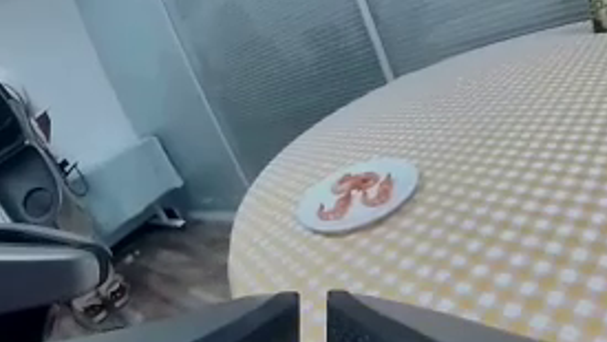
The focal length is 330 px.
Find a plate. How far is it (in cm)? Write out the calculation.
Position in the image: (321, 210)
Edge pixels: (301, 222), (418, 170)
Apparent span = √((418 - 301)² + (222 - 170)²) = 128 px
Physical span ≈ 15.1 cm
Depth = focal length · physical span / apparent span = 330 · 15.1 / 128 = 38.9 cm
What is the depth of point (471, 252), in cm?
24.0
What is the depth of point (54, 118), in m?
2.138
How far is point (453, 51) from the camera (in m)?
1.051
